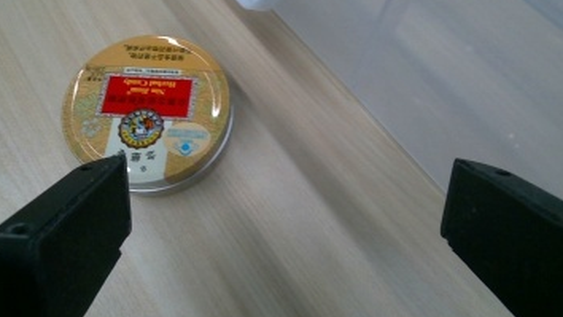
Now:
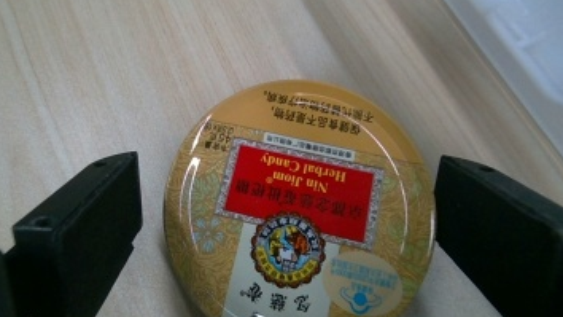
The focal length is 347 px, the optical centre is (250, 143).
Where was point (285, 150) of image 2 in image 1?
[138, 75]
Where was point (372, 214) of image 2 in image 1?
[192, 101]
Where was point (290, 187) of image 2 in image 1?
[141, 94]
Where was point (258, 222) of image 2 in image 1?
[122, 116]
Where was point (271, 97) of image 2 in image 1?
[128, 48]
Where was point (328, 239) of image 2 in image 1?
[165, 119]
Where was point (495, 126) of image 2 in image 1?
[289, 58]
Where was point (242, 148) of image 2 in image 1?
[111, 78]
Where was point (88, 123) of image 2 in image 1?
[13, 93]
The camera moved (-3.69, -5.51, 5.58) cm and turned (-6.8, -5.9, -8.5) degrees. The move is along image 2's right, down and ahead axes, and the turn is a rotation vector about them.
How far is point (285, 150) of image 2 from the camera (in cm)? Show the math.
In image 1: (138, 75)
Lens distortion: small
Corrected for the turn = (138, 75) rotated by (6.8, 5.9, 8.5) degrees = (187, 20)
Parallax in y = 20 - 150 = -130 px
Pixels from centre = 20 - 143 = -123 px
Depth = (focal length × move down - pixels from centre × move ahead) / parallax = (347 × (-5.51) - (-123) × 5.58) / (-130) = (-1911.97 - (-686.34)) / (-130) = -1225.63 / (-130) = 9.4 cm
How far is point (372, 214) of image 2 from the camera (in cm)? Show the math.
In image 1: (192, 101)
Lens distortion: small
Corrected for the turn = (192, 101) rotated by (6.8, 5.9, 8.5) degrees = (237, 54)
Parallax in y = 54 - 214 = -160 px
Pixels from centre = 54 - 143 = -89 px
Depth = (focal length × move down - pixels from centre × move ahead) / parallax = (347 × (-5.51) - (-89) × 5.58) / (-160) = (-1911.97 - (-496.62)) / (-160) = -1415.35 / (-160) = 8.8 cm
